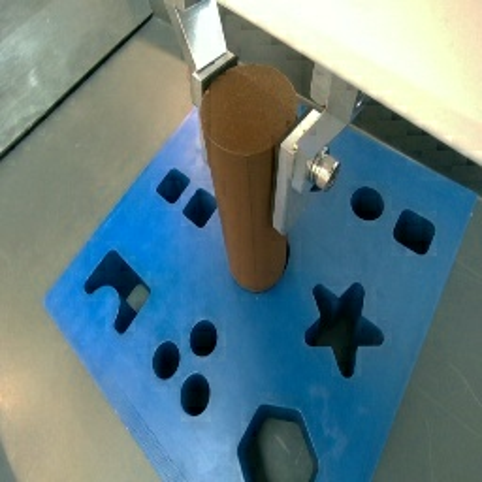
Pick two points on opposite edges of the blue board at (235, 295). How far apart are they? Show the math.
Real size ≈ 23.6 cm
Edges: (92, 241), (414, 363)
Apparent size = √((414 - 92)² + (363 - 241)²) = 344 px
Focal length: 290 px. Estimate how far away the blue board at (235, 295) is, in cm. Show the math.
Distance = focal length · real size / apparent size = 290 · 23.6 / 344 = 19.9 cm
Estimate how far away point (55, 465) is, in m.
0.223
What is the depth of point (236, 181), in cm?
12.0
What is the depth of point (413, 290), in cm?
18.2
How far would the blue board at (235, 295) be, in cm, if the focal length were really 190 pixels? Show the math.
Distance = focal length · real size / apparent size = 190 · 23.6 / 344 = 13.0 cm
